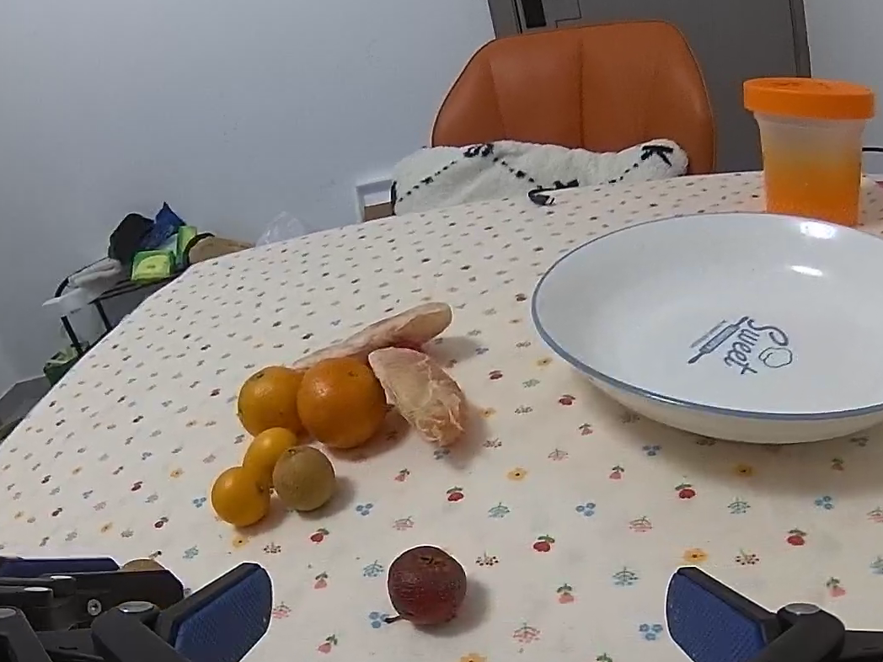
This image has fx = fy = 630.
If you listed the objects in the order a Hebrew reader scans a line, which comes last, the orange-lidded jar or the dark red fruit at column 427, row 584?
the dark red fruit
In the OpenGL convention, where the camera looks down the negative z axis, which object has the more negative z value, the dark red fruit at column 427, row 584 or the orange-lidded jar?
the orange-lidded jar
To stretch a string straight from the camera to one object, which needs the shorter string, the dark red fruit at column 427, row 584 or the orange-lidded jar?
the dark red fruit
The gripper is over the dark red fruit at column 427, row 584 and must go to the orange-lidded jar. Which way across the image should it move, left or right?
right
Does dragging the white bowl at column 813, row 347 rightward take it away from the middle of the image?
yes
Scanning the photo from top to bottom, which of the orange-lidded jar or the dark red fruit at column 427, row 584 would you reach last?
the dark red fruit
